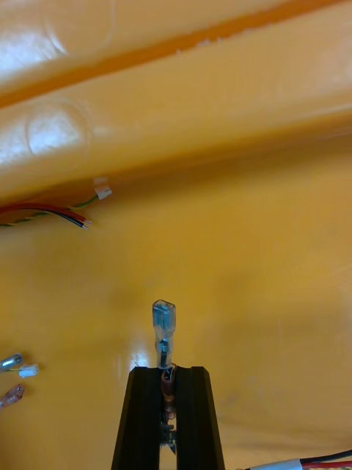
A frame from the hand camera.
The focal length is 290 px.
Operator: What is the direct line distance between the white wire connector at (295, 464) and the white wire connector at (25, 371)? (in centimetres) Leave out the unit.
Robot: 14.3
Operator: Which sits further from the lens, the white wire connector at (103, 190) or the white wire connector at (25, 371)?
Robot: white wire connector at (25, 371)
